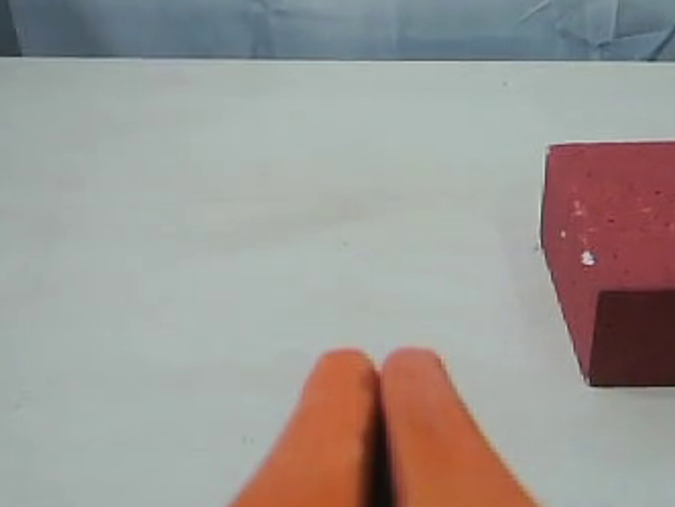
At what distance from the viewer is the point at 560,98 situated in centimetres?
63.6

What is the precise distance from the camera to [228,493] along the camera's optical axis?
367mm

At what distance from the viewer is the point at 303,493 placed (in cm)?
8.6

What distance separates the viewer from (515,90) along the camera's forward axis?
0.65 meters

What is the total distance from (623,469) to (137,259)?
0.24 m

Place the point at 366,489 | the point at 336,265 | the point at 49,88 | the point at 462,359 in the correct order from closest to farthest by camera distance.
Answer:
the point at 366,489 < the point at 462,359 < the point at 336,265 < the point at 49,88

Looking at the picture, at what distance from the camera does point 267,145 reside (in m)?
0.59

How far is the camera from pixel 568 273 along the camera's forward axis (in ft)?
1.41

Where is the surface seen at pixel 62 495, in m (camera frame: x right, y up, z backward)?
(-0.097, -0.085, -0.369)

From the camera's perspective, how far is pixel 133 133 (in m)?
0.60

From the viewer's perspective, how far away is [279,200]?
53.6 cm

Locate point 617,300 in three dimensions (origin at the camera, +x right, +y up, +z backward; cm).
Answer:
(10.7, -1.8, -38.4)

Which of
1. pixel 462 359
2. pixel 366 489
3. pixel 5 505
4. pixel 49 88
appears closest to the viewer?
pixel 366 489

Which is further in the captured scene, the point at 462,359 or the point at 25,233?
the point at 25,233

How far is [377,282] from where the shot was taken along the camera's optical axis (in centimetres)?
47.2

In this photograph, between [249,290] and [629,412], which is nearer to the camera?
[629,412]

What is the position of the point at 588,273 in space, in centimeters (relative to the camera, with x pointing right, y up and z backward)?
(10.0, -0.8, -39.7)

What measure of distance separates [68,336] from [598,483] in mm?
228

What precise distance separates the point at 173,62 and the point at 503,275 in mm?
329

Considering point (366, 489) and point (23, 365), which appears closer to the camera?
point (366, 489)

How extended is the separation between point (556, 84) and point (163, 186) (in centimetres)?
27.2

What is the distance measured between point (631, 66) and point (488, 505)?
25.26 inches

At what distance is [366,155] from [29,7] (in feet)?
1.02
